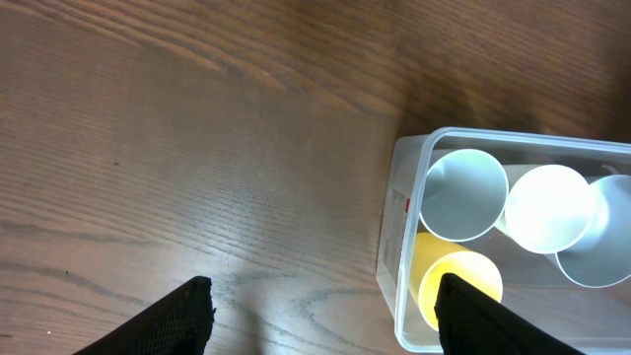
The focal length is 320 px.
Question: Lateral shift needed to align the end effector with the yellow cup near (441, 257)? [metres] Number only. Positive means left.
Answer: -0.103

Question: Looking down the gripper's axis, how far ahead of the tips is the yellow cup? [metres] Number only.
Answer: 0.139

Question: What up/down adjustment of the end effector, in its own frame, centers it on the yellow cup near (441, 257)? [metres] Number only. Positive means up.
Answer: -0.104

